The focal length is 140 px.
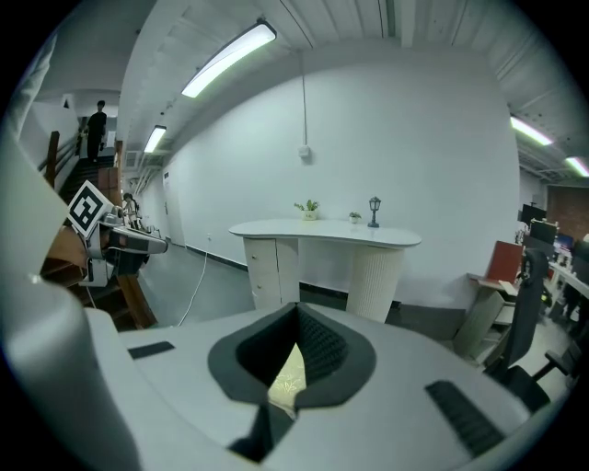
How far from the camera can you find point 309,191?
1201 millimetres

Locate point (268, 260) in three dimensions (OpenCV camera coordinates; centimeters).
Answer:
(-17.9, 17.5, 87.1)

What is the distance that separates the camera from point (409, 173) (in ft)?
2.653

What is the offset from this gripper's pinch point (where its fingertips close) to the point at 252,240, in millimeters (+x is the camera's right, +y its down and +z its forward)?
(-267, -9, 744)

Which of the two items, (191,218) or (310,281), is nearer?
(310,281)

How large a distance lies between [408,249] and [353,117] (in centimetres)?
114.5

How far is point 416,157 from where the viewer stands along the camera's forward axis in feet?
2.481

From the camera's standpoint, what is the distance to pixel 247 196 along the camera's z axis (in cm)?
154.6

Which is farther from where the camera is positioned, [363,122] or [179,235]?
[179,235]

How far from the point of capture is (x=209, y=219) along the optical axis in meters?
2.028

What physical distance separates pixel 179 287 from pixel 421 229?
8.469 feet

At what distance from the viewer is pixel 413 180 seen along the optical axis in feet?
2.652

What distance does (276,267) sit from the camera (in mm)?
893

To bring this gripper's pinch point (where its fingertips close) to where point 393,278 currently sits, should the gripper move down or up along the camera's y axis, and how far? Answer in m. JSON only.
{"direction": "down", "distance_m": 0.186}

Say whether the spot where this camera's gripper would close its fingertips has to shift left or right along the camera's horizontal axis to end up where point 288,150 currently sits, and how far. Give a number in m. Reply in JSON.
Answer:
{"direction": "left", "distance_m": 0.066}

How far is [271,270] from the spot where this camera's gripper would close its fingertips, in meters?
0.824

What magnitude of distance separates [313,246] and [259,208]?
2.403ft

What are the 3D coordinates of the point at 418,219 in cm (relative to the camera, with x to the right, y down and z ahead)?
(91.8, -10.7, 84.9)

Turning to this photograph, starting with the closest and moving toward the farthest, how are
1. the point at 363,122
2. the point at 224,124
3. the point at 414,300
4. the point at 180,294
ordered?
the point at 363,122 < the point at 414,300 < the point at 180,294 < the point at 224,124

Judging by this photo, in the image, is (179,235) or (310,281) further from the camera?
(179,235)

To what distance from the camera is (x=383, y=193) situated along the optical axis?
93.5cm

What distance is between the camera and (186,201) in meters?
2.338

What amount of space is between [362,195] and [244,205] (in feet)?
4.194

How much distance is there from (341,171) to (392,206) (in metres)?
0.480

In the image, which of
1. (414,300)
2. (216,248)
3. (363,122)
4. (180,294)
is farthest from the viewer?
(216,248)

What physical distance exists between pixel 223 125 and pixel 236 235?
5.864ft

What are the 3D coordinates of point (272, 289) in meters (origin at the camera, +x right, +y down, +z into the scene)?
(-0.164, 0.391, 0.928)
